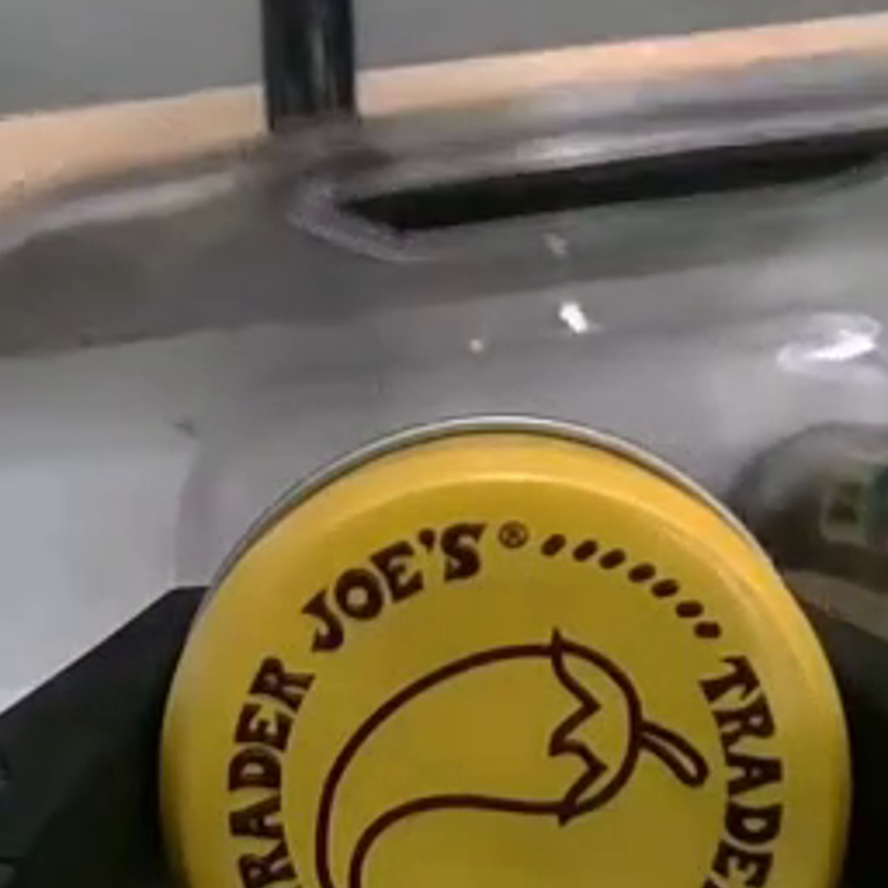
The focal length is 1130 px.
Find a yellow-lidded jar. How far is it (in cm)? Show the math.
Pixel: (504, 747)
Edges: (164, 744), (848, 744)
Apparent size = 848 - 164 = 684 px
Actual size ~ 4.7 cm
Distance from the camera = focal length * actual size / apparent size = 1130 * 4.7 / 684 = 7.8 cm
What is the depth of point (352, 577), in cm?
7.8
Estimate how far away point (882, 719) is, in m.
0.08
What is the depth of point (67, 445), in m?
0.22
